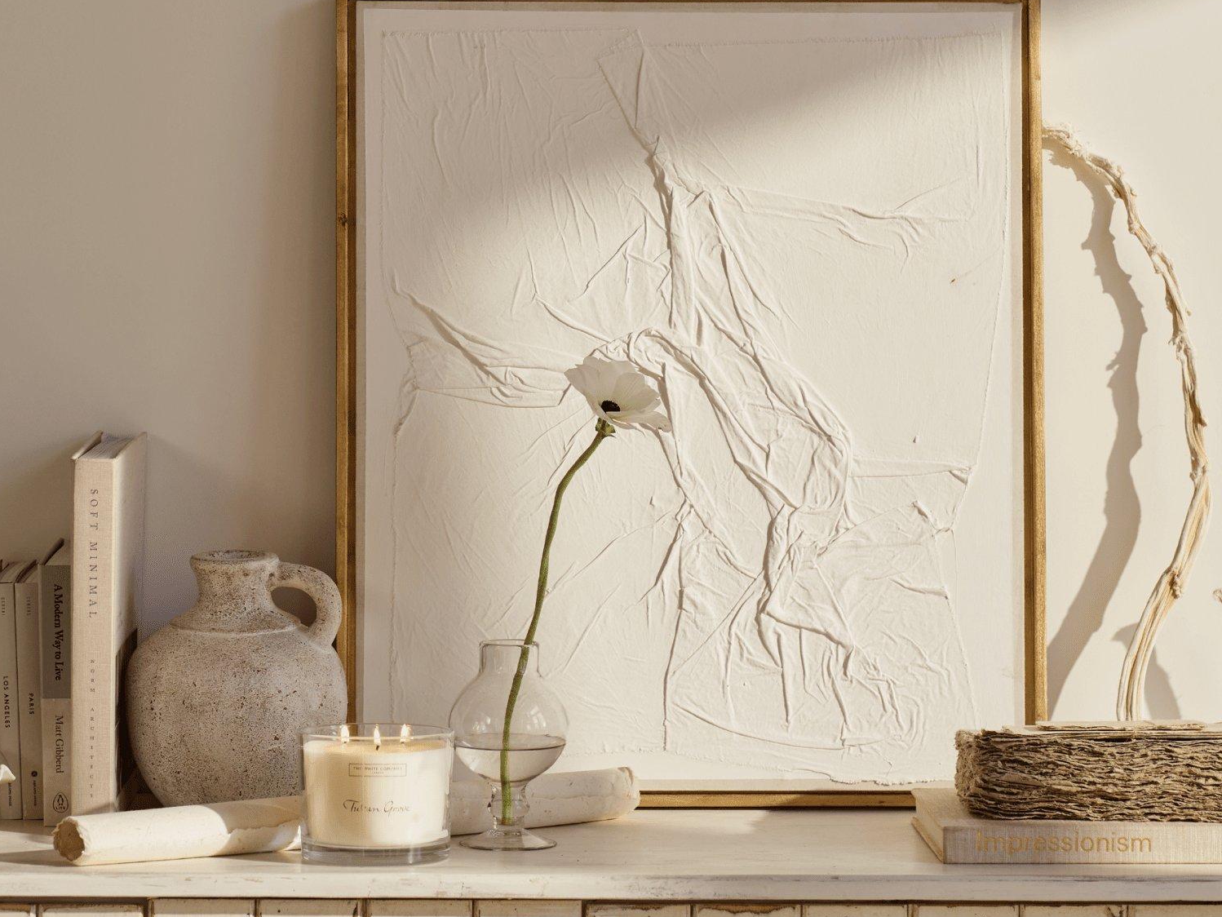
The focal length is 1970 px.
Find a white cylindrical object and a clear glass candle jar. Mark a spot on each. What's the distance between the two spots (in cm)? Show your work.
White cylindrical object: pixel (179, 831), depth ≈ 143.3 cm
Clear glass candle jar: pixel (375, 793), depth ≈ 142.3 cm
Gap across the image ≈ 14.6 cm
Depth gap = 143.3 - 142.3 = 1.0 cm
Total distance = sqrt(gap across the image^2 + depth gap^2) = sqrt(14.6^2 + 1.0^2) = 14.6 cm
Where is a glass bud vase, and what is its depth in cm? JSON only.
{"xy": [507, 738], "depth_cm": 148.1}
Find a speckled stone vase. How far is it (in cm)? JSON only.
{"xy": [236, 683], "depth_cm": 151.5}
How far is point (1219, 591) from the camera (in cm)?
165.5
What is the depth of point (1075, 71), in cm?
165.6
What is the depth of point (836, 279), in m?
1.637
